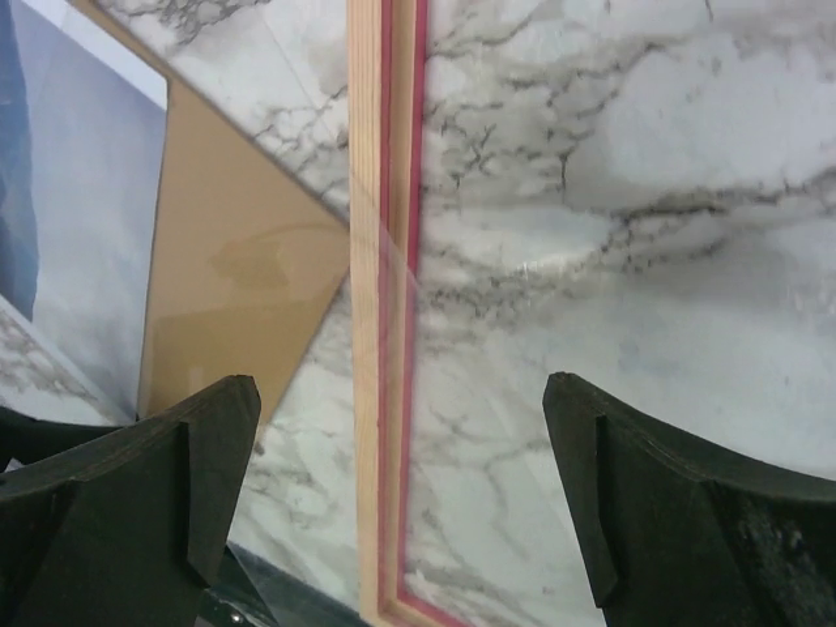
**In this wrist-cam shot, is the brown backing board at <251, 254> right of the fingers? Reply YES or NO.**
NO

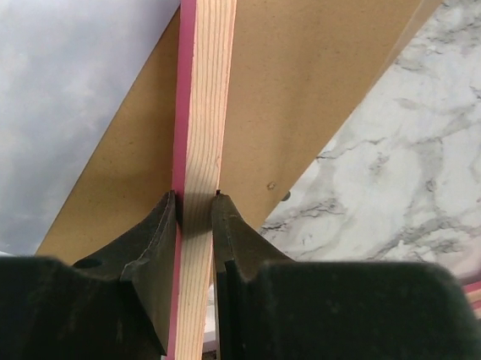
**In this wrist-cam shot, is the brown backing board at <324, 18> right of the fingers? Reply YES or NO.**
YES

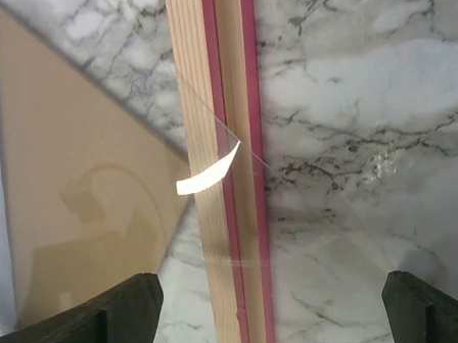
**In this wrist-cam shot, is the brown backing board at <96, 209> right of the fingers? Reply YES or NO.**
NO

